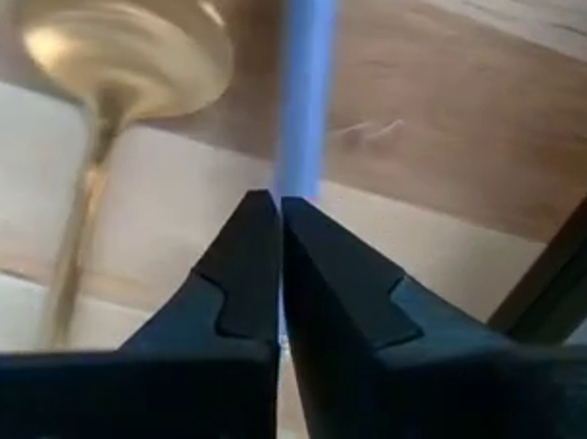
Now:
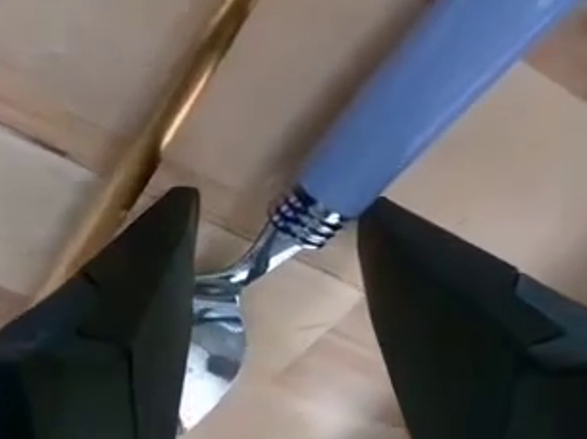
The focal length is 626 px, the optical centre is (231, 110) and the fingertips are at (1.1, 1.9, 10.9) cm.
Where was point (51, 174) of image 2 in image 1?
[21, 291]
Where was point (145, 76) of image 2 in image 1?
[58, 223]
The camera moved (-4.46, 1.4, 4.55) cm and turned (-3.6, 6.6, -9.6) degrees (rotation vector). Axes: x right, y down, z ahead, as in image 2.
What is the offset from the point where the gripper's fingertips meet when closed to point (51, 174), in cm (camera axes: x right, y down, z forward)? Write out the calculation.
In image 1: (21, 291)
Lens distortion: small
With the camera's turn undone = (21, 291) rotated by (3.6, -6.6, 9.6) degrees = (-84, 212)
Disparity in x = -84 − 51 = -135 px
Pixels from centre = -84 − 231 = -315 px
Depth = (focal length × move right − pixels from centre × move ahead) / disparity = (626 × (-4.46) − (-315) × 4.55) / (-135) = (-2791.96 − (-1433.25)) / (-135) = -1358.71 / (-135) = 10.1 cm
Right of the camera = (x − centre x) × depth / focal length = (51 − 231) × 10.1 / 626 = -2.9 cm
Down from the camera = (y − centre y) × depth / focal length = (174 − 110) × 10.1 / 626 = 1.0 cm
From the fingertips = (right, down, depth) − fingertips = (-2.9, 1.0, 10.1) − (1.1, 1.9, 10.9) = (-4.0, -0.9, -0.8) cm
Is that point where the fingertips would close? maybe
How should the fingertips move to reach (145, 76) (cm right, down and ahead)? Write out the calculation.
In image 1: (58, 223)
Lens distortion: small
With the camera's turn undone = (58, 223) rotated by (3.6, -6.6, 9.6) degrees = (-34, 149)
Disparity in x = -34 − 145 = -179 px
Pixels from centre = -34 − 231 = -265 px
Depth = (focal length × move right − pixels from centre × move ahead) / disparity = (626 × (-4.46) − (-265) × 4.55) / (-179) = (-2791.96 − (-1205.75)) / (-179) = -1586.21 / (-179) = 8.9 cm
Right of the camera = (x − centre x) × depth / focal length = (145 − 231) × 8.9 / 626 = -1.2 cm
Down from the camera = (y − centre y) × depth / focal length = (76 − 110) × 8.9 / 626 = -0.5 cm
From the fingertips = (right, down, depth) − fingertips = (-1.2, -0.5, 8.9) − (1.1, 1.9, 10.9) = (-2.3, -2.4, -2.0) cm
Is that point where the fingertips would close? no
